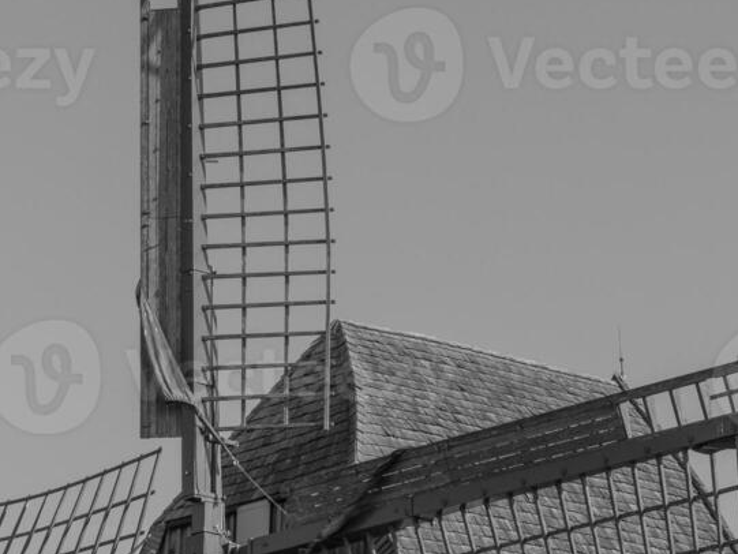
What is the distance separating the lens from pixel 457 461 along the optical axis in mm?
16298

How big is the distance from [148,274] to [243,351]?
86 cm

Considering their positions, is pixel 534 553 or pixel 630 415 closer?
pixel 630 415

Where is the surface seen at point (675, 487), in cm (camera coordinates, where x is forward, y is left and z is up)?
(2112, -257, -176)

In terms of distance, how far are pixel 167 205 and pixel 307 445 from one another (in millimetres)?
2620

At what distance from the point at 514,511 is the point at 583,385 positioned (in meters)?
4.47

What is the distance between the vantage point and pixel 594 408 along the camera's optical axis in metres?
15.8

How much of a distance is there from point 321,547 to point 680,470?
5.43 meters

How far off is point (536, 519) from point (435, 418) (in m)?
1.39

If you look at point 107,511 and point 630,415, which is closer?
point 630,415

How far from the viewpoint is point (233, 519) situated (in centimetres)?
1780

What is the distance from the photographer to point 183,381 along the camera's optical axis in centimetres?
1756

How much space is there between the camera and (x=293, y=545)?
17055 millimetres

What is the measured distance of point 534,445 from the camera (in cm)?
1595

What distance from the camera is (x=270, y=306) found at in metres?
17.9

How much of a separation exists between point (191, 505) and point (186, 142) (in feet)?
8.43

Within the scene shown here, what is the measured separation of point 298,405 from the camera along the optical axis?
65.7 feet

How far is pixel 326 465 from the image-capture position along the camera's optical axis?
19187 mm

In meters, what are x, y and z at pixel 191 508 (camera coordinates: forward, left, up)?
(17.54, 1.23, -1.60)

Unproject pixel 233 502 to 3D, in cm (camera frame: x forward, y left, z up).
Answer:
(1790, 96, -160)
